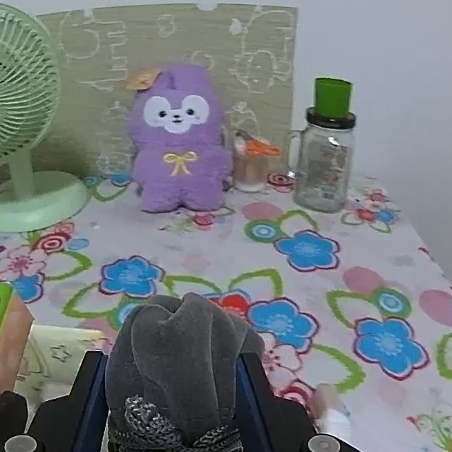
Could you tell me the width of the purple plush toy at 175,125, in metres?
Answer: The purple plush toy at 175,125: about 0.123 m.
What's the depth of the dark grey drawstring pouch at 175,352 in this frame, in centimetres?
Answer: 10.5 cm from the camera.
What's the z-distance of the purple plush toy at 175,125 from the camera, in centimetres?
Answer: About 57.4 cm.
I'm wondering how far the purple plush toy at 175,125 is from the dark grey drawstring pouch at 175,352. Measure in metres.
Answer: Somewhere around 0.512 m.
